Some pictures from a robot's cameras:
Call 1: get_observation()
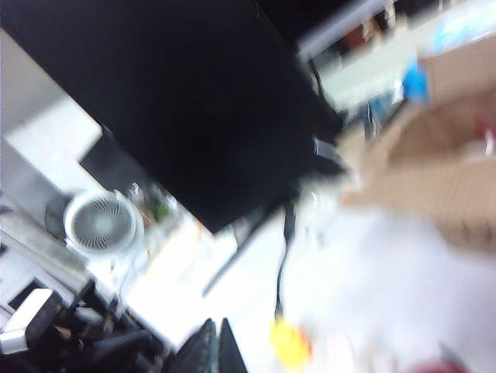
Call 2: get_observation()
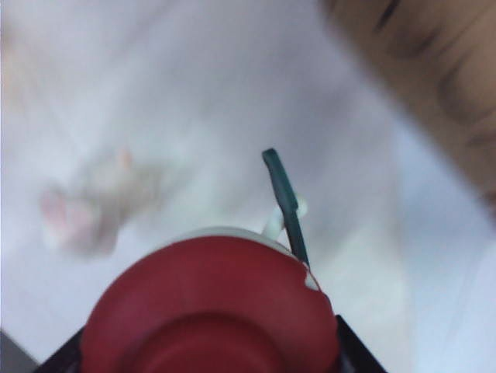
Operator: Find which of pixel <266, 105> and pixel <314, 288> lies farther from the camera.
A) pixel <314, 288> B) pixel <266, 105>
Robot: B)
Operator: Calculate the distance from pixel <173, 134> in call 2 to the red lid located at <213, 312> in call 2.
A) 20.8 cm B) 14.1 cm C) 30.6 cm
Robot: B)
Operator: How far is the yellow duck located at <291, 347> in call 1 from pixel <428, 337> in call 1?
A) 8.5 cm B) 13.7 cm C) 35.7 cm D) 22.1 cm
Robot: B)
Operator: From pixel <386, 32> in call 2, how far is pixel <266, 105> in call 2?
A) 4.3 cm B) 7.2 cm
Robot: B)
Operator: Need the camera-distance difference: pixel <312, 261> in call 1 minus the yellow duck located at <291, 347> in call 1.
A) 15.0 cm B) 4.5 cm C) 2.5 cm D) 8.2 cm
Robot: A)
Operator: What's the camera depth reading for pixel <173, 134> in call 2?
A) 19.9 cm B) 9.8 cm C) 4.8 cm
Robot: A)
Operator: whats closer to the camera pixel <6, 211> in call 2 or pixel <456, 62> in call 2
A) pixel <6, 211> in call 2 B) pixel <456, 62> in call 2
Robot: B)
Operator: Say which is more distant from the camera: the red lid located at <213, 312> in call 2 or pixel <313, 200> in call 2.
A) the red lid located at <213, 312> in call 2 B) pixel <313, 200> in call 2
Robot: B)
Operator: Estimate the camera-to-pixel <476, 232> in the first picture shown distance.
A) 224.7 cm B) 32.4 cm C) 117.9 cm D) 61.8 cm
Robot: B)
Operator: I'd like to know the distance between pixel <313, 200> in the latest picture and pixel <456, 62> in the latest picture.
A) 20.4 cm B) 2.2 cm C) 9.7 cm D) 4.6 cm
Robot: C)
